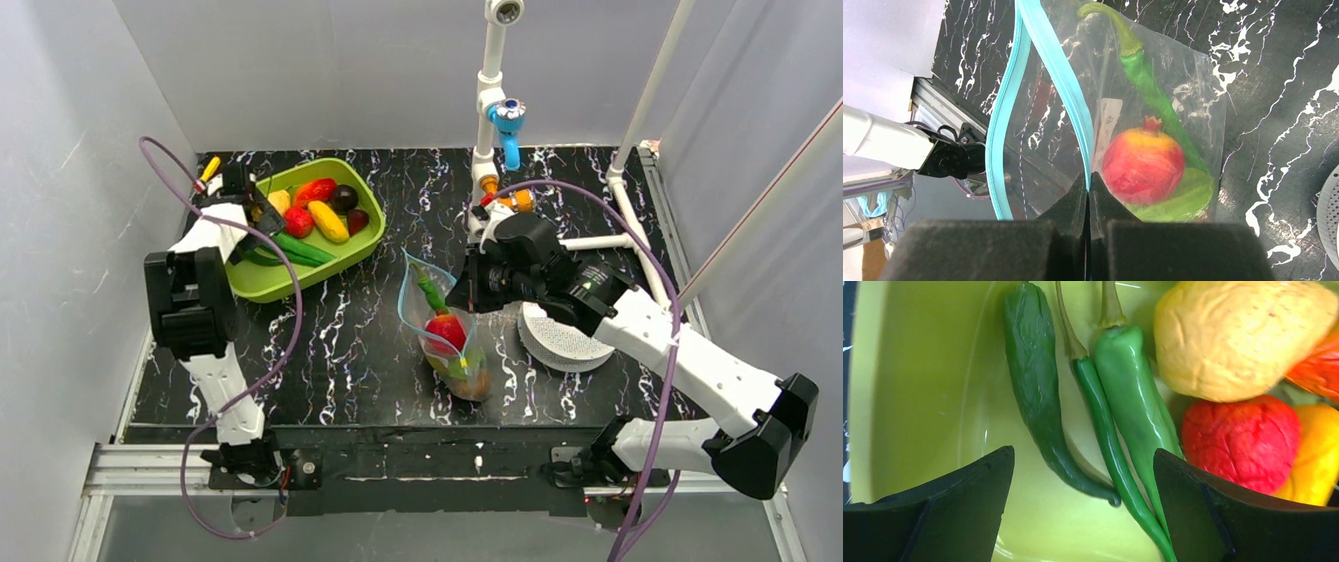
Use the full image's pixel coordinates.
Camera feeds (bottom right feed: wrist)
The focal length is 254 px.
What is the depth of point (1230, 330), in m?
0.111
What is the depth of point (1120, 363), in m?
0.143
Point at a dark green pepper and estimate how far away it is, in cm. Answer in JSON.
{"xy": [1035, 393], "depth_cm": 14.6}
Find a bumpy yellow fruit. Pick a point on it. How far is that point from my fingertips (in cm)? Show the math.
Where the fingertips would meet: at (1082, 454), depth ≈ 14.9 cm
Bumpy yellow fruit: at (1234, 333), depth ≈ 11.1 cm
Ahead = object depth - fingertip depth = 11.1 - 14.9 = -3.8 cm
Right of the fingertips ≈ 6.8 cm
Down from the fingertips ≈ -5.8 cm
Distance = √(ahead² + right² + down²) = √((-3.8)² + 6.8² + (-5.8)²) = 9.7 cm
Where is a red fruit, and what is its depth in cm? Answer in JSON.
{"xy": [1241, 442], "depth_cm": 13.5}
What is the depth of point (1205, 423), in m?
0.146
